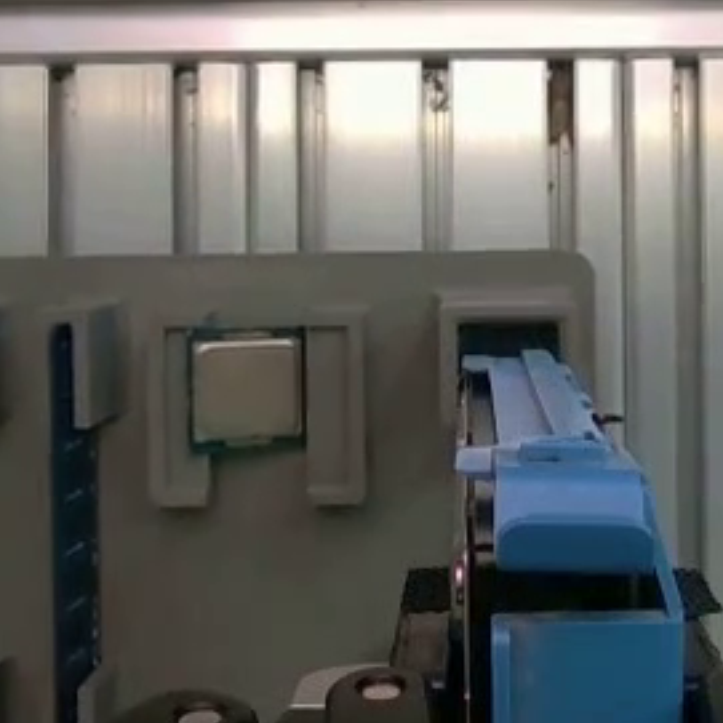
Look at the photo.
Q1. In a depth image where larger numbers mean farther from the camera, which would have the larger value, the processor chip @ (249, 393) or the disk?
A1. the processor chip

Q2. Which direction, left or right, would the disk need to go to end up on the other side of the processor chip @ (249, 393) as seen by the camera?
A2. left

Q3. If the two vertical halves of the frame changed places, would the disk be found to the left of the centre line?
A3. yes

